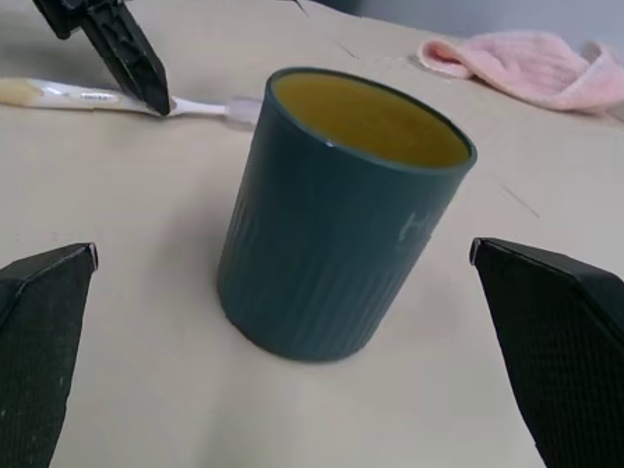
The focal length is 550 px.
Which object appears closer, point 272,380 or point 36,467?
point 36,467

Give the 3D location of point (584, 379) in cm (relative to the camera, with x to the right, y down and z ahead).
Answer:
(3.5, 1.9, 7.4)

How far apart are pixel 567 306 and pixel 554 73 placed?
29.11 inches

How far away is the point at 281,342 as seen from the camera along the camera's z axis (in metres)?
0.222

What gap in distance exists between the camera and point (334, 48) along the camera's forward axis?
67.2 centimetres

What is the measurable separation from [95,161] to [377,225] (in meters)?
0.193

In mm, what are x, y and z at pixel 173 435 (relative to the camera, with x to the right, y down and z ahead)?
(-47, 69, 187)

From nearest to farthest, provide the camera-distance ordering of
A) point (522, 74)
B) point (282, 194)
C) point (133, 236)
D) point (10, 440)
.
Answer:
point (10, 440)
point (282, 194)
point (133, 236)
point (522, 74)

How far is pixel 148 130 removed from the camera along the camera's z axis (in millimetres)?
350

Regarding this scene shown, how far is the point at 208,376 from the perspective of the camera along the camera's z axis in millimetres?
213

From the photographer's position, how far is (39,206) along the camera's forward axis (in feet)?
0.852

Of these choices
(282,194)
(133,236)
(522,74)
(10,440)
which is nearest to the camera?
(10,440)

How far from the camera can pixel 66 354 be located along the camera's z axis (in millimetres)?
85

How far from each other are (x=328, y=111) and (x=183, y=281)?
0.100 metres

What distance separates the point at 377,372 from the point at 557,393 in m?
0.166

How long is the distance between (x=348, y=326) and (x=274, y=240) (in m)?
0.047

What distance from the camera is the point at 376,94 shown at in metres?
0.233

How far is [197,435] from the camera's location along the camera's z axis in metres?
0.190

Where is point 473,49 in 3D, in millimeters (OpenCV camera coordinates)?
(216, -247, 745)

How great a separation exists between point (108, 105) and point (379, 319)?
0.227m

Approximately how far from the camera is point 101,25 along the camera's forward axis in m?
0.311

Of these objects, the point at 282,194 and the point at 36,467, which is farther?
the point at 282,194
